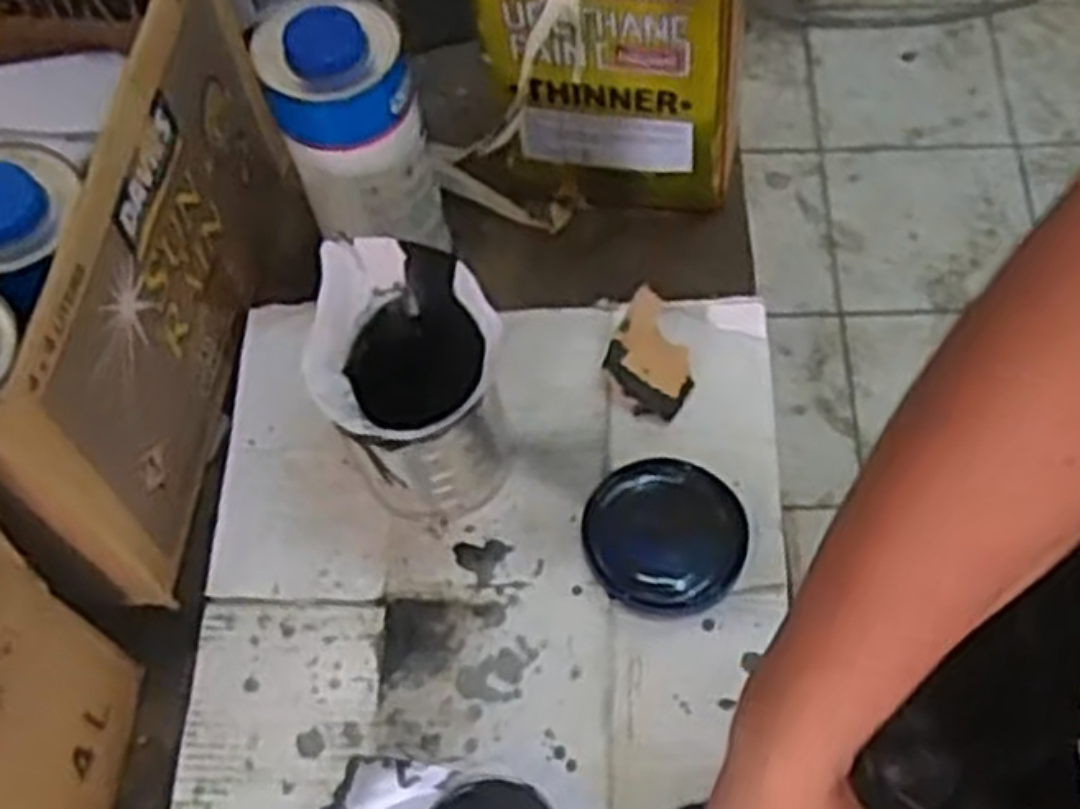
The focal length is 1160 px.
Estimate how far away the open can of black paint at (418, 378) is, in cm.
70.9
